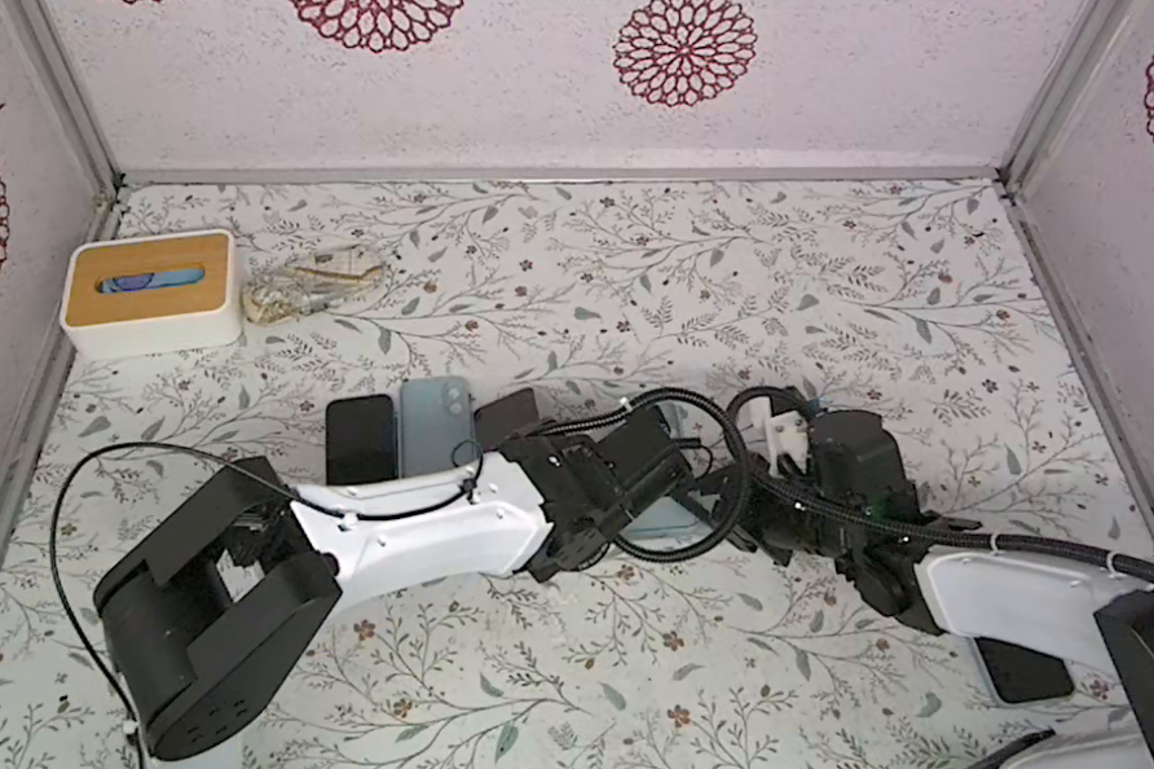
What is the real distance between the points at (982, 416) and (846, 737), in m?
0.381
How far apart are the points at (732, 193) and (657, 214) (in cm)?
10.9
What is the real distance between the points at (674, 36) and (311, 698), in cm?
80.0
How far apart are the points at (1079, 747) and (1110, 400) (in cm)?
60.9
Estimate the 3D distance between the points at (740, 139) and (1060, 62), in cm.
37.9
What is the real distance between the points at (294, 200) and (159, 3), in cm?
27.7
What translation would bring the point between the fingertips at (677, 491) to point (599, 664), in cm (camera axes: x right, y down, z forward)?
-7.6, 14.5, -4.2
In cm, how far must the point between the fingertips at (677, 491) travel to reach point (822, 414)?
18.9
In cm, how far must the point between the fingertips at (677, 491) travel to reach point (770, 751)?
22.8
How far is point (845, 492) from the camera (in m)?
0.740
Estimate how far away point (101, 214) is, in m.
1.258
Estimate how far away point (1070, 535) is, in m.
0.936
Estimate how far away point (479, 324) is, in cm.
109.6
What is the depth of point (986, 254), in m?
1.164
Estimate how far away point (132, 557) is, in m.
0.498
